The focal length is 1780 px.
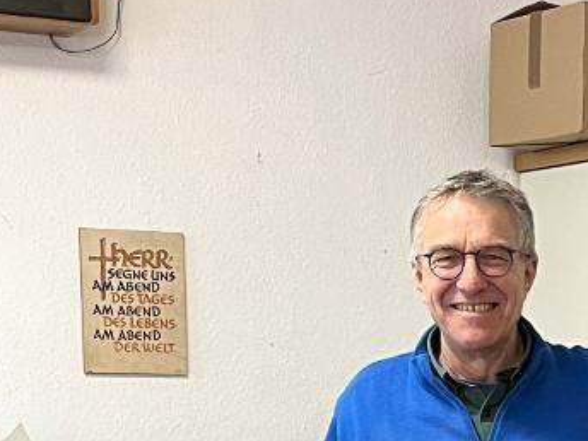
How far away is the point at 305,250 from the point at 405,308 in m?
0.30

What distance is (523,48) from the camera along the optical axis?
13.7 ft

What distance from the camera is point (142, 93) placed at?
416cm

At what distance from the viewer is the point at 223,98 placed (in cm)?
422

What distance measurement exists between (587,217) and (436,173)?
50cm

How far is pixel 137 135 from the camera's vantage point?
164 inches

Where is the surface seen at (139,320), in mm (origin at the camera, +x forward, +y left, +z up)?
(4126, 339, -226)

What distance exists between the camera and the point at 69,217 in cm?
411

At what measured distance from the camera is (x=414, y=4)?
4371 mm

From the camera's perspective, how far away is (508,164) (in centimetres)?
442

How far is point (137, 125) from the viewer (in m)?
4.16

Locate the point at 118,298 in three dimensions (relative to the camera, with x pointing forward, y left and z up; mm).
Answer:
(4114, 382, -176)

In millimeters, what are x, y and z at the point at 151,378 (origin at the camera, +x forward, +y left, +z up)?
(4134, 315, -358)

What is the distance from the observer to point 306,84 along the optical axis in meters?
4.29

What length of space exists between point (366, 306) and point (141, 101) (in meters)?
0.72
